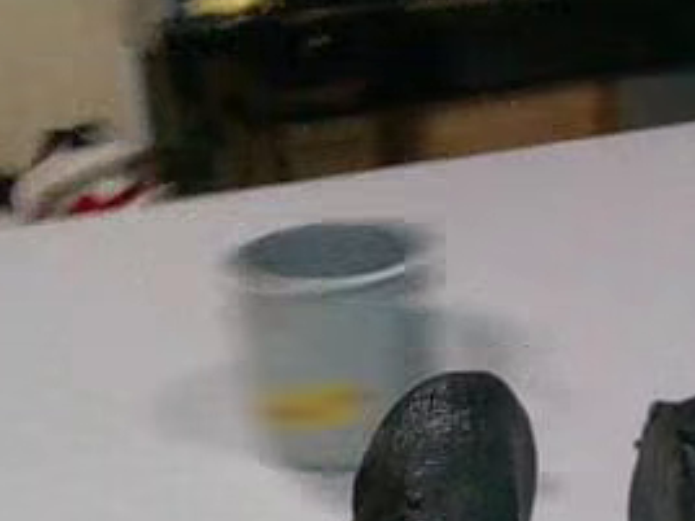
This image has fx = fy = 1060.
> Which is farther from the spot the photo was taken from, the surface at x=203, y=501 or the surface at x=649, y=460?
The surface at x=203, y=501.
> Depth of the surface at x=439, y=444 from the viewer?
~8.3 centimetres.
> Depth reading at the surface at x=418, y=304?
~42.0 centimetres.
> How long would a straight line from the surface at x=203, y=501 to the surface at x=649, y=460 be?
~34.0 centimetres.
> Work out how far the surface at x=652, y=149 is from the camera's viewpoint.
~87.9 centimetres.
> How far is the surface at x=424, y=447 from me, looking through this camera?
~8.3 centimetres.
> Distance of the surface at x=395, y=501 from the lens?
~7.6 centimetres.
